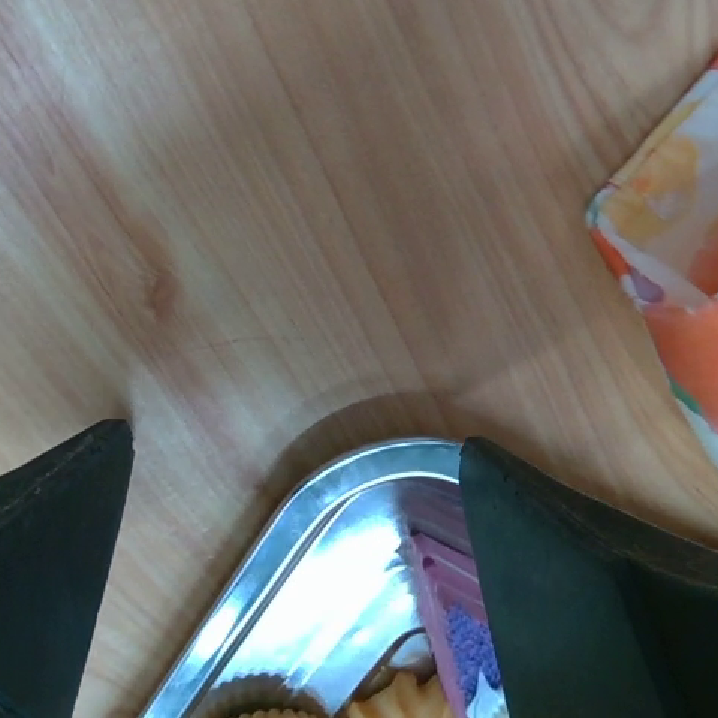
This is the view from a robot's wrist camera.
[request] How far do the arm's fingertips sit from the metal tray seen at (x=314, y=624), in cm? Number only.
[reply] 6.7
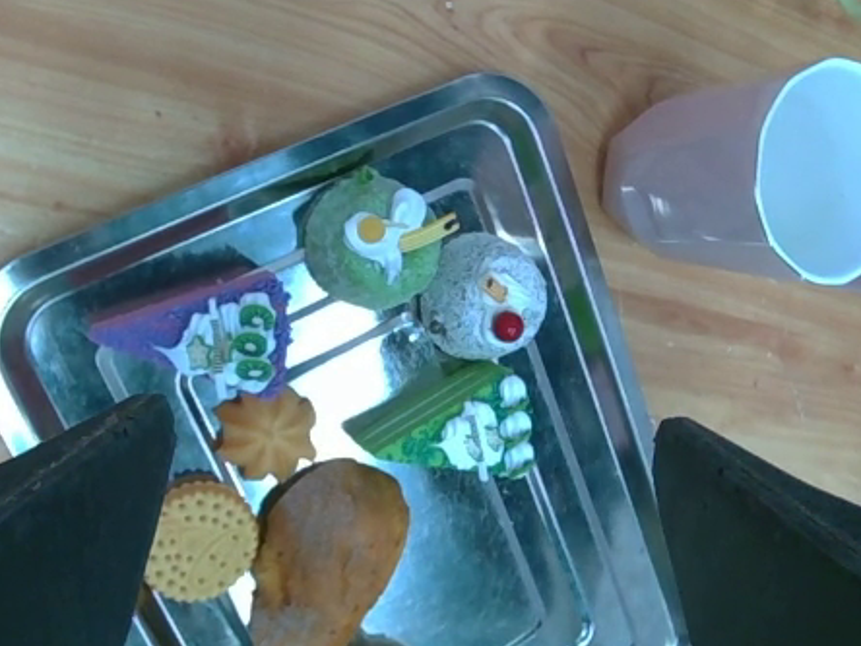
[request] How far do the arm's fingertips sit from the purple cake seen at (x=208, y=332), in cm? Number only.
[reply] 16.6
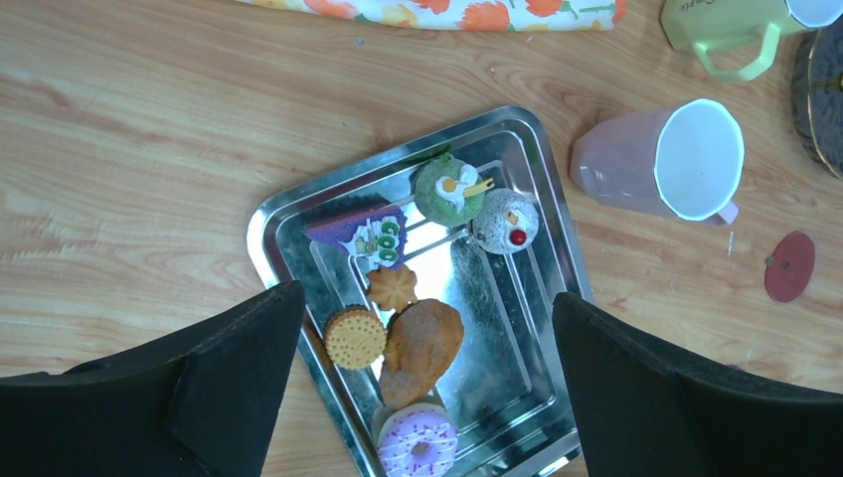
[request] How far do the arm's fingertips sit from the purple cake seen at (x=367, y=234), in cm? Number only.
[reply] 16.3
